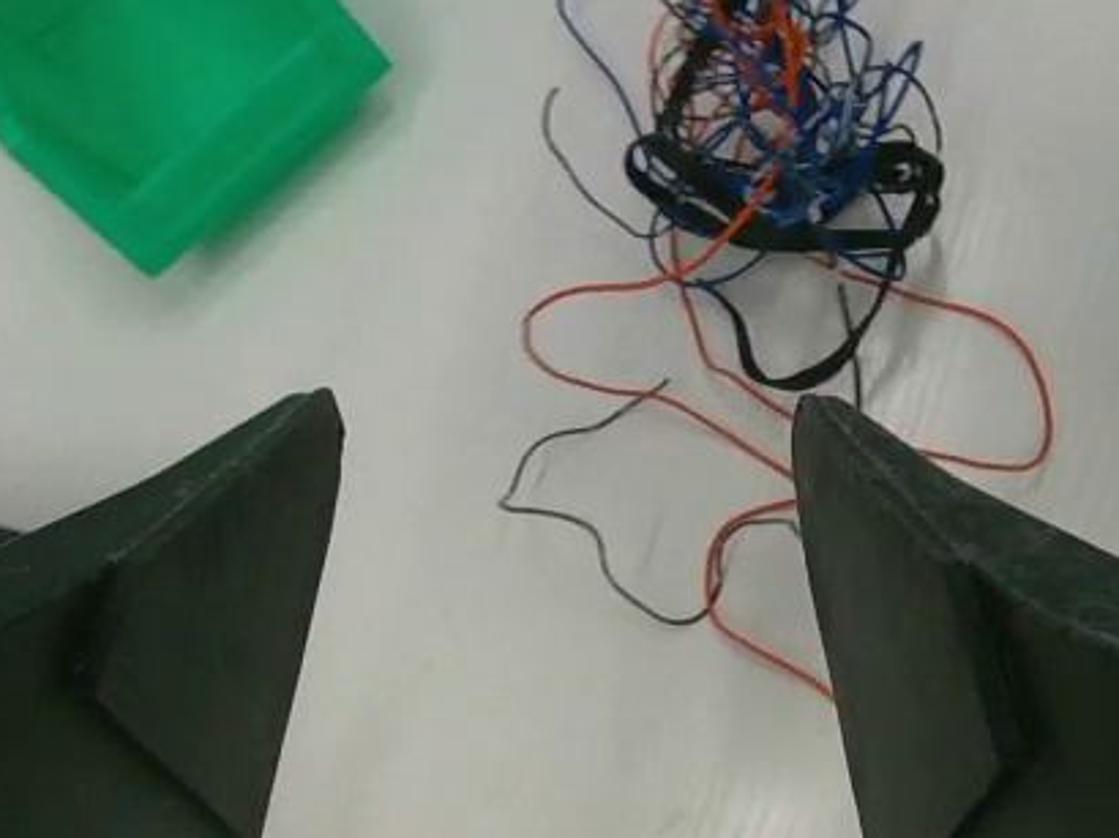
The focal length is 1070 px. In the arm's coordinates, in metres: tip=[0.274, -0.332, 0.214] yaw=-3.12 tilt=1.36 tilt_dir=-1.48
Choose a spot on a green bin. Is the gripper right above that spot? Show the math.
Green bin: pixel (151, 42)
Going straight down, the gripper lands at: (783, 621)
Offset right in the picture ≈ -0.250 m
Offset up in the picture ≈ 0.254 m
Picture right, in the arm's axes = (cos(yaw), sin(yaw)) = (cos(-3.12), sin(-3.12)) = (-1.000, -0.022)
Picture up, in the arm's axes = (-sin(yaw), cos(yaw)) = (0.022, -1.000)
Move = offset right × picture right + offset up × picture up = -0.250 × (-1.000, -0.022) + 0.254 × (0.022, -1.000) = (0.256, -0.248) m
Target = tip + move = (0.274, -0.332) + (0.256, -0.248) = (0.530, -0.580) m
Length of the move = √(0.256² + (-0.248)²) = 0.356 m
Lined up (within 0.02 m)? 0.356 ≥ 0.02, so no
